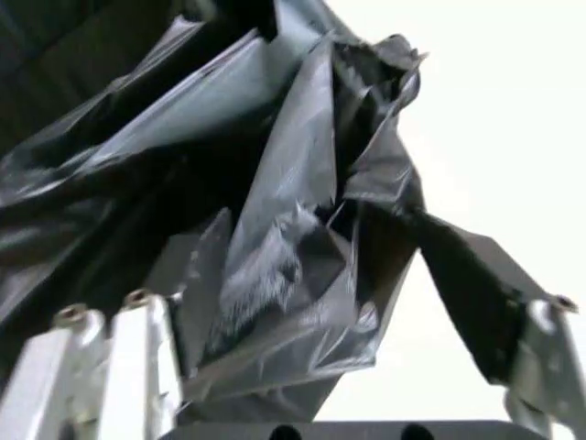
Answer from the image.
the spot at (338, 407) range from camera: 0.307 metres
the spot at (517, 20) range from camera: 0.368 metres
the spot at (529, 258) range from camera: 0.379 metres
